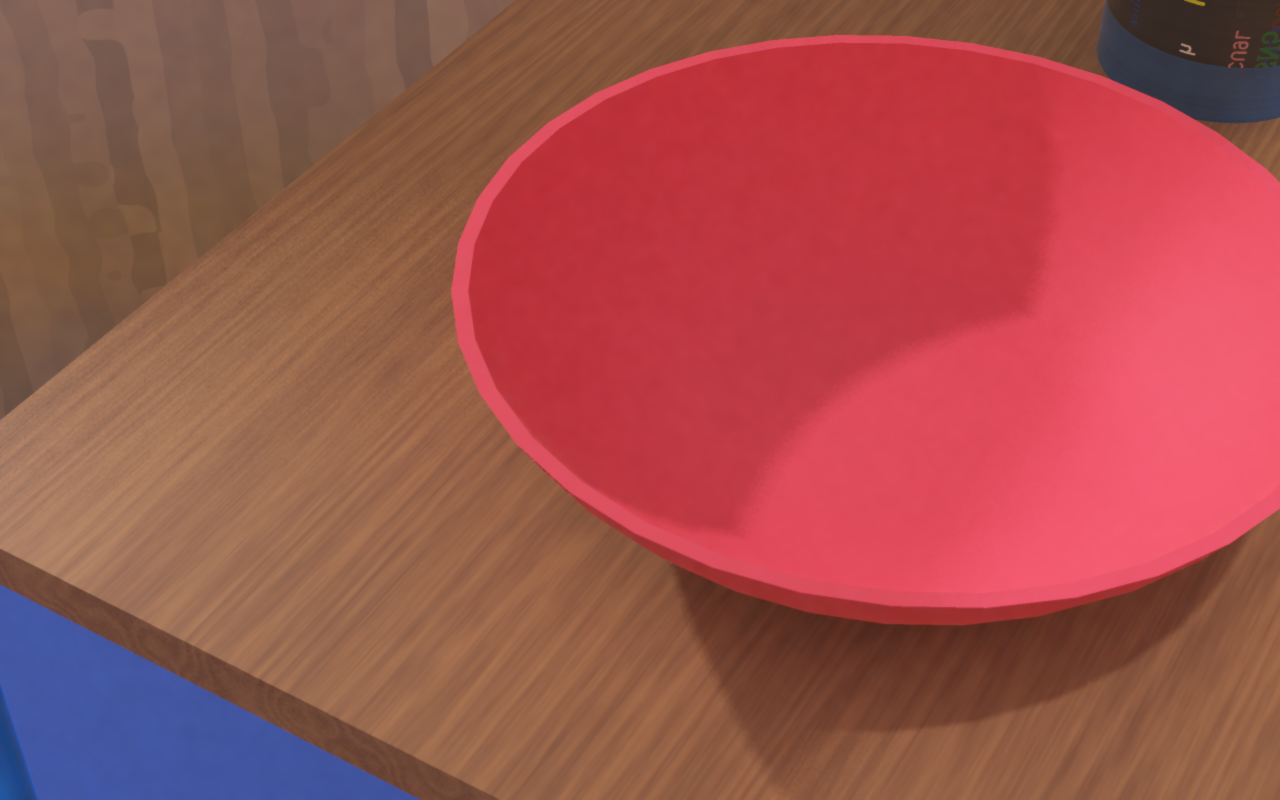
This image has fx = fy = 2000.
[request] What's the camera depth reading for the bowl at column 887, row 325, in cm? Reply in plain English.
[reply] The distance from the camera to the bowl at column 887, row 325 is 40.2 cm.
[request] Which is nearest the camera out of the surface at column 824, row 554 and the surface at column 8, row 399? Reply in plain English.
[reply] Of the surface at column 8, row 399 and the surface at column 824, row 554, the one nearer the lens is the surface at column 824, row 554.
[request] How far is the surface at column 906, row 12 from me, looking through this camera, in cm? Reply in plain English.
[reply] Along the camera's viewing axis, the surface at column 906, row 12 is 49.8 cm out.
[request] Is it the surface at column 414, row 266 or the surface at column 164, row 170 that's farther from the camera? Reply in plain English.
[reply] Between the surface at column 414, row 266 and the surface at column 164, row 170, the more distant from the lens is the surface at column 164, row 170.
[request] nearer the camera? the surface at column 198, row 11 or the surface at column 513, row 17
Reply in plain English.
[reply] Measured from the camera, the closer of the surface at column 198, row 11 and the surface at column 513, row 17 is the surface at column 513, row 17.
